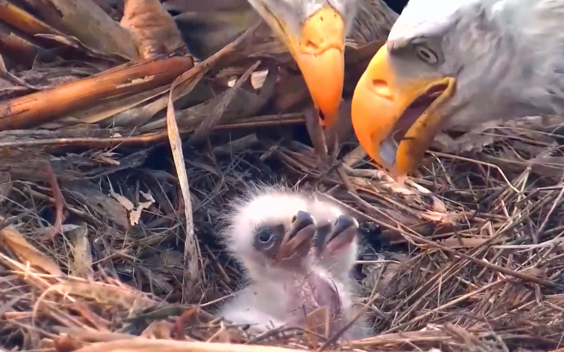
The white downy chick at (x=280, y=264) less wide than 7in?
Yes.
